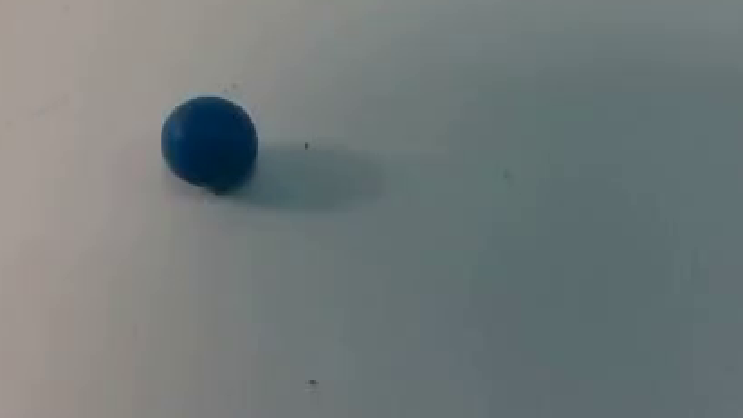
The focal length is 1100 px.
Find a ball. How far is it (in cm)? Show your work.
Location: (211, 145)
Edges: (161, 145), (258, 145)
Apparent span = 258 - 161 = 97 px
Physical span ≈ 4.3 cm
Depth = focal length * physical span / apparent span = 1100 * 4.3 / 97 = 48.8 cm
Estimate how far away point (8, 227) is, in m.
0.508
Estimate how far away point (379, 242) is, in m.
0.496
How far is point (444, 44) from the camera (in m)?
0.589
